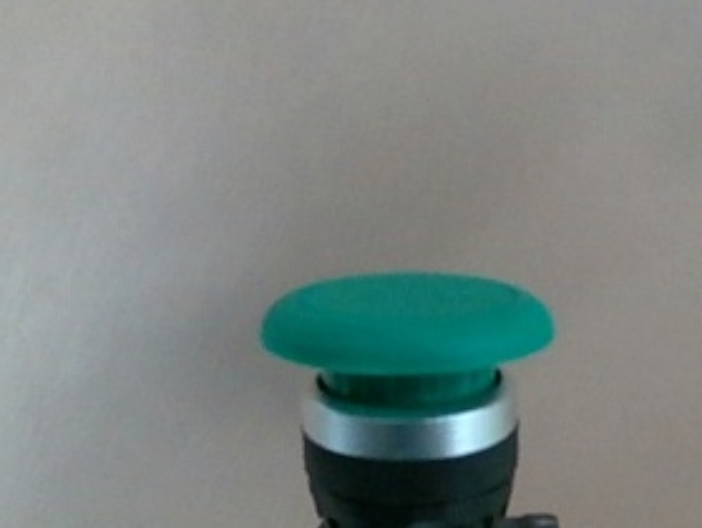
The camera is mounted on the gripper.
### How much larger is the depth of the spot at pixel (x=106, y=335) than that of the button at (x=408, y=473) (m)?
The gap is 0.188 m.

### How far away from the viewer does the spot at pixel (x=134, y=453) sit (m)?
The depth is 0.325 m.

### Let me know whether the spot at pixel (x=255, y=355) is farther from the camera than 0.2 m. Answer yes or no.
yes

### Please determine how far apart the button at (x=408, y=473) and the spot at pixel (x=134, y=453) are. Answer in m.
I'd say 0.220 m.

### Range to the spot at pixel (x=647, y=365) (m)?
Its depth is about 0.292 m.

